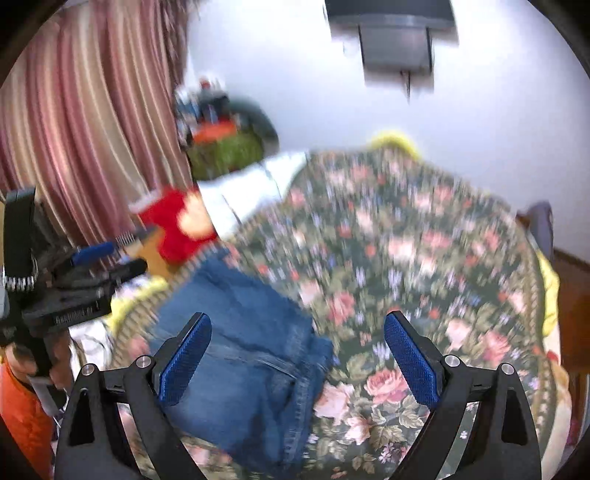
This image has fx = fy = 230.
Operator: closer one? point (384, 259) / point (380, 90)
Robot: point (384, 259)
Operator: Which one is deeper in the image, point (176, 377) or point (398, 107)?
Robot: point (398, 107)
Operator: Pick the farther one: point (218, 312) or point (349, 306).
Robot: point (349, 306)
